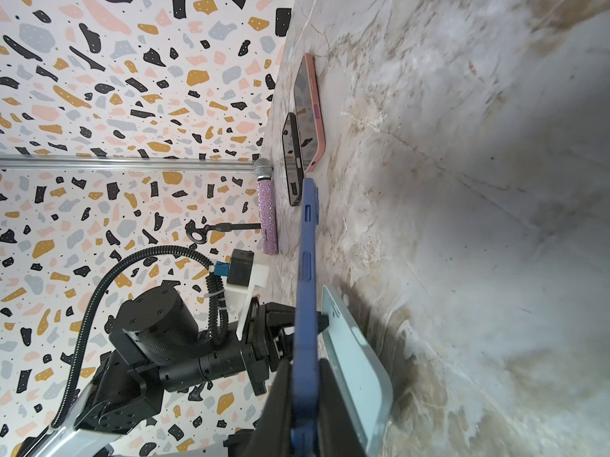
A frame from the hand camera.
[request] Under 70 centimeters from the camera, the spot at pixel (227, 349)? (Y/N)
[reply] Y
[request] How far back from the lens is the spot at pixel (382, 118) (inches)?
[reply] 8.6 inches
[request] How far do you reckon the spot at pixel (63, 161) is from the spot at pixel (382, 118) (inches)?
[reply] 40.5 inches
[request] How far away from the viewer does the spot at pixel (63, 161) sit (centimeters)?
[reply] 81.4 centimeters
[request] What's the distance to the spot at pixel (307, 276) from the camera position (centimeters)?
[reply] 10.0 centimeters
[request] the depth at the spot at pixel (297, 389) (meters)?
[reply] 0.073 meters
